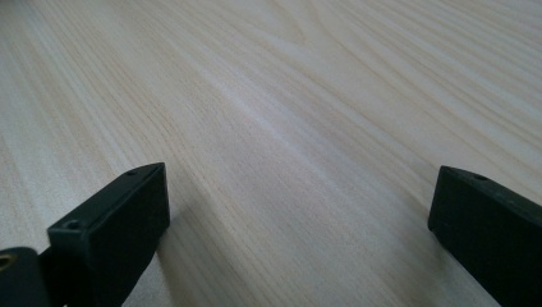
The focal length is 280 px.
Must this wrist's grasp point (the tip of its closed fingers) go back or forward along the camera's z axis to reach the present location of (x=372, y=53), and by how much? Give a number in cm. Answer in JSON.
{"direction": "forward", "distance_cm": 2.3}

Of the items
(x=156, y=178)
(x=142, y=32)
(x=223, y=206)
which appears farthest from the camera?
(x=142, y=32)

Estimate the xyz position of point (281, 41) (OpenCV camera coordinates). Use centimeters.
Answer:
(0.6, -5.7, 13.9)

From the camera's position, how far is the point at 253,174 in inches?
4.19

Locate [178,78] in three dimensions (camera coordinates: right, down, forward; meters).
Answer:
(-0.043, -0.035, 0.129)

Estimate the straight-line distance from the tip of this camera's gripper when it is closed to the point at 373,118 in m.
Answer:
0.04

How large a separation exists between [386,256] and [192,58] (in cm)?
11.9

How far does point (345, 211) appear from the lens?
3.93 inches

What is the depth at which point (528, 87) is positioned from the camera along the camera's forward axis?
124mm

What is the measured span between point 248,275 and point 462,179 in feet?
0.23

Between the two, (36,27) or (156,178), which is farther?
(36,27)

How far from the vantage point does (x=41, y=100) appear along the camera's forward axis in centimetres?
12.4

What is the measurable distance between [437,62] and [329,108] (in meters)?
0.06

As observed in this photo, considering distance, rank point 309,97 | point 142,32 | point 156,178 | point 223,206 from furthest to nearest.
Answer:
point 142,32, point 309,97, point 223,206, point 156,178

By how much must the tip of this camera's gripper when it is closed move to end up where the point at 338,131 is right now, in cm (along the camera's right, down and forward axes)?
(1.9, -1.8, 0.3)

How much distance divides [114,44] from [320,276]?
0.472 feet

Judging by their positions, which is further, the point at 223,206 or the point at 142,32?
the point at 142,32

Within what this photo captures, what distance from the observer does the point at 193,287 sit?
8.9 cm

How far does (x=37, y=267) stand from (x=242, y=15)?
0.457 feet

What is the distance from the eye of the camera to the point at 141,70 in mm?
131

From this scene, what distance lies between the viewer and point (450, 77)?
0.13 m

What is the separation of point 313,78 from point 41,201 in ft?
0.40

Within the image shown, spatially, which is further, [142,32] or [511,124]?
[142,32]

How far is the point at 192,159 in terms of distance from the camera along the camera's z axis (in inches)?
4.32

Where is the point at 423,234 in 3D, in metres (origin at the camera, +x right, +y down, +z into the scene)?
(0.053, 0.028, 0.096)

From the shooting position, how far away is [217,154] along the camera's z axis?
111 millimetres

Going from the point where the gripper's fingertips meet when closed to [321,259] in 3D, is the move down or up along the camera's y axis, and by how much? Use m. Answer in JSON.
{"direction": "down", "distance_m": 0.027}
